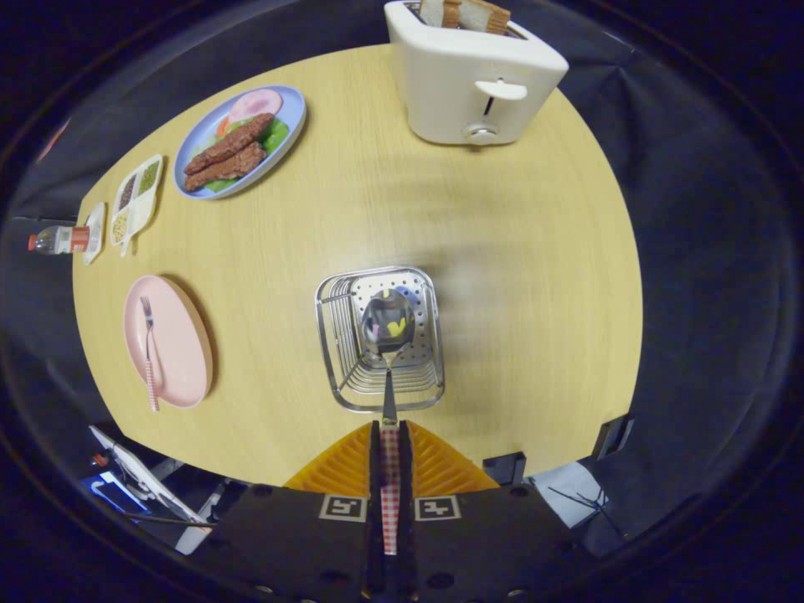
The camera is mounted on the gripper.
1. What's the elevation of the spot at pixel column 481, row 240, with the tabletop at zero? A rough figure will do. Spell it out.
zero inches
